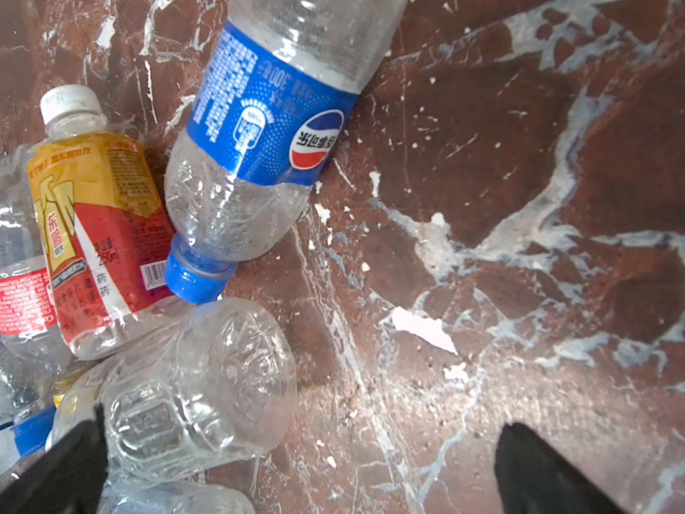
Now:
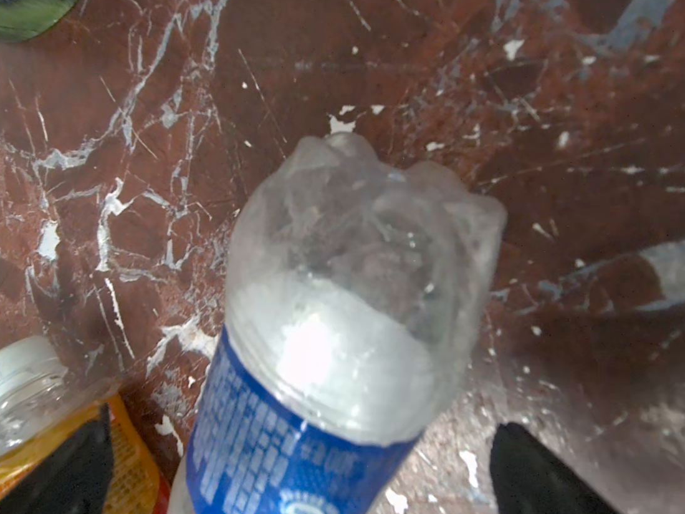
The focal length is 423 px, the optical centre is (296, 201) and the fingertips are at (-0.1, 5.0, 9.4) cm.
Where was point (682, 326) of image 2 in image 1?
[519, 71]
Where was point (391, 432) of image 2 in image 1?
[313, 68]
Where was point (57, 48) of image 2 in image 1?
out of view
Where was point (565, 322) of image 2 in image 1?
[451, 73]
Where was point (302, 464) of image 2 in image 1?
[257, 78]
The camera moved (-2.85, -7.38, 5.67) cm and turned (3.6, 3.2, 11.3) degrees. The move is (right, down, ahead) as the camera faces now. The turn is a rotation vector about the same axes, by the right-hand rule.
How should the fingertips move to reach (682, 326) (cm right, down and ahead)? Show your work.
Same point in image 1: (519, 71)
Lens distortion: small
With the camera's turn undone = (519, 71) rotated by (-3.6, -3.2, -11.3) degrees = (460, 66)
Shift in y = 66 - 326 = -260 px
Pixels from centre = 66 - 201 = -135 px
Depth = (focal length · move down - pixels from centre · move ahead) / shift = (423 · (-7.38) - (-135) · 5.67) / (-260) = (-3121.74 - (-765.45)) / (-260) = -2356.29 / (-260) = 9.1 cm
Right of the camera ≈ 8.3 cm
Down from the camera ≈ 2.5 cm
From the fingertips = (right, down, depth) - fingertips = (8.3, 2.5, 9.1) - (-0.1, 5.0, 9.4) = (8.4, -2.5, -0.3) cm
Between the fingers? no
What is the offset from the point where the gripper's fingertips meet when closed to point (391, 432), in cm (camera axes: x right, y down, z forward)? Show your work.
Same point in image 1: (313, 68)
Lens distortion: small, but non-square pixels can throw off triangulation
Depth ≈ 8.3 cm
Right of the camera ≈ 1.9 cm
Down from the camera ≈ 4.3 cm
From the fingertips = (right, down, depth) - fingertips = (1.9, 4.3, 8.3) - (-0.1, 5.0, 9.4) = (2.0, -0.7, -1.1) cm
Between the fingers? maybe
